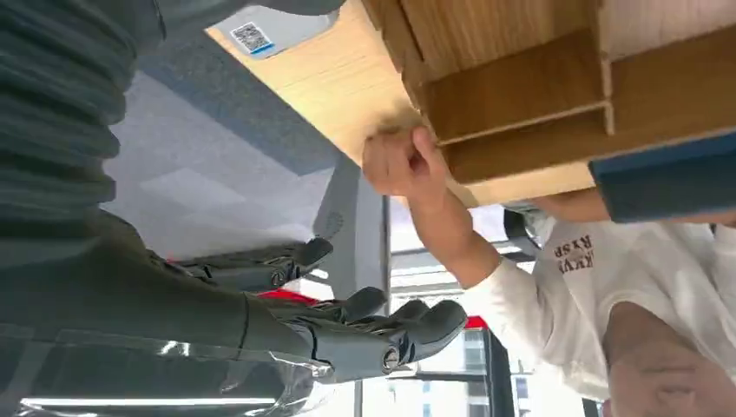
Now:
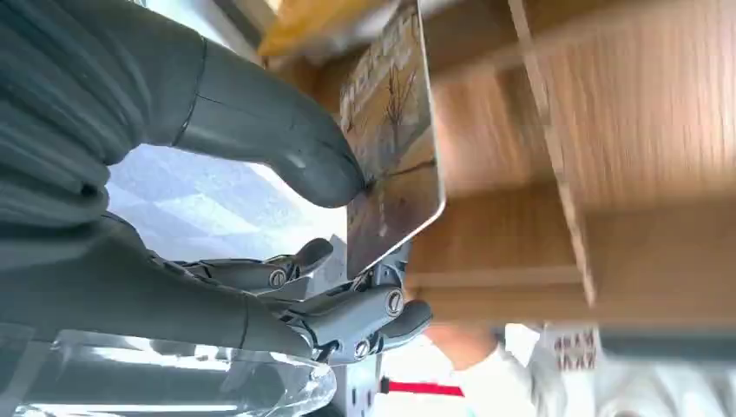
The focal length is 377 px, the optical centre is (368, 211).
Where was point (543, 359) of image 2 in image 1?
[545, 268]
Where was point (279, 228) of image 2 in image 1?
[269, 195]
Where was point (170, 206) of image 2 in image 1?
[155, 186]
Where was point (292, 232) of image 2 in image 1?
[283, 197]
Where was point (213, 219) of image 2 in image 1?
[202, 194]
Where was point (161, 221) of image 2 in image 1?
[148, 203]
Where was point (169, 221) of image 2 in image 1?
[157, 203]
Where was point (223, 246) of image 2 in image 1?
[215, 221]
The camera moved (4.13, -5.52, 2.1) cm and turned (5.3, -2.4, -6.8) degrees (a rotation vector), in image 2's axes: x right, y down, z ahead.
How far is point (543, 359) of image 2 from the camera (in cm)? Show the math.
In image 1: (545, 268)
Lens distortion: small
Without the rotation = (545, 268) rotated by (-5.3, 2.4, 6.8) degrees = (558, 328)
Disparity in y = 328 - 359 = -31 px
Pixels from centre = 328 - 211 = 117 px
Depth = (focal length * move down - pixels from centre * move ahead) / disparity = (377 * (-5.52) - 117 * 2.1) / (-31) = (-2081.04 - 245.7) / (-31) = -2326.74 / (-31) = 75.1 cm
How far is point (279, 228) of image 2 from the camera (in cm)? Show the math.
In image 1: (269, 195)
Lens distortion: small
Without the rotation = (269, 195) rotated by (-5.3, 2.4, 6.8) degrees = (286, 219)
Disparity in y = 219 - 228 = -9 px, too small to triangulate
Depth by eye: about 234.1 cm
